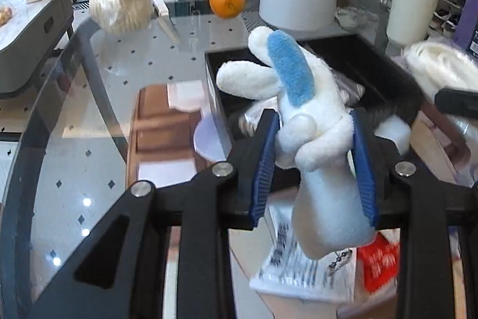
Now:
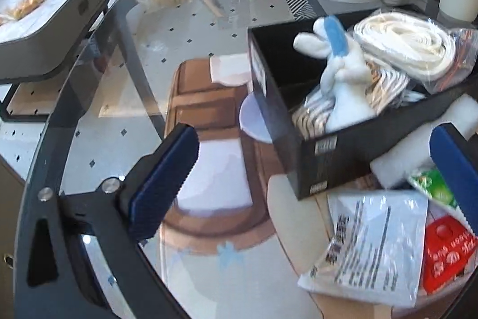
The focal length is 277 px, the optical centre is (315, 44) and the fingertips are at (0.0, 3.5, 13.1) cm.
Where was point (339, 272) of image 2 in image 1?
[282, 274]
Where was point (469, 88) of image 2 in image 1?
[399, 108]
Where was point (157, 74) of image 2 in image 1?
[120, 96]
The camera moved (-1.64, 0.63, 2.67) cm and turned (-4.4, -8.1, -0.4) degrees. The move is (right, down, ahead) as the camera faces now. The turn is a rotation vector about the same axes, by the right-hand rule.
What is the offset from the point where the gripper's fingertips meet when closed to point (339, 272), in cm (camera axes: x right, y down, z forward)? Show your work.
Match in image 1: (282, 274)
Lens distortion: too large to triangulate
Depth by eye ≈ 11.9 cm
Right of the camera ≈ 1.3 cm
Down from the camera ≈ 13.1 cm
Offset = (right, down, depth) - fingertips = (1.3, 13.1, 11.9) - (0.0, 3.5, 13.1) = (1.3, 9.6, -1.2) cm
Would closing now pinch that exact spot? no
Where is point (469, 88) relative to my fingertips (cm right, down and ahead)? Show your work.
Match in image 1: (399, 108)
Lens distortion: too large to triangulate
Depth by eye ≈ 19.0 cm
Right of the camera ≈ 12.0 cm
Down from the camera ≈ 3.4 cm
Offset = (right, down, depth) - fingertips = (12.0, 3.4, 19.0) - (0.0, 3.5, 13.1) = (12.0, -0.1, 5.9) cm
Would closing now pinch that exact spot? no
